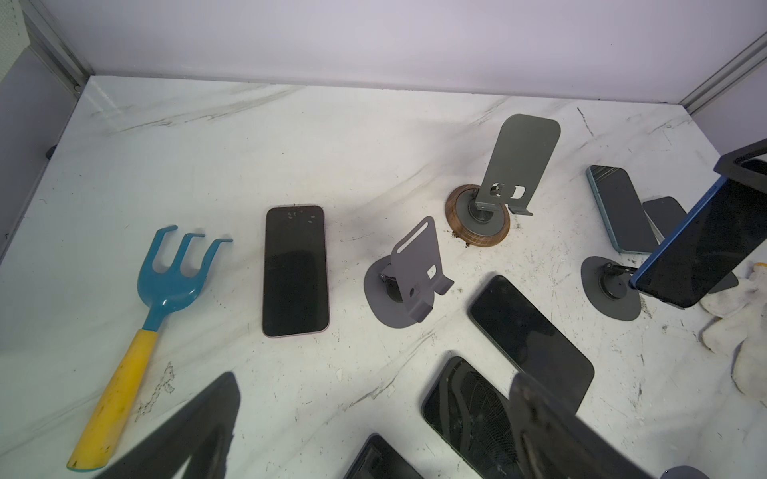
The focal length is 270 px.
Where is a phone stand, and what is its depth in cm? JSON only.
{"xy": [602, 290], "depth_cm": 36.2}
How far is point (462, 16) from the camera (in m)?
0.422
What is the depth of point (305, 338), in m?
0.291
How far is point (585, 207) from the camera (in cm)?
42.4
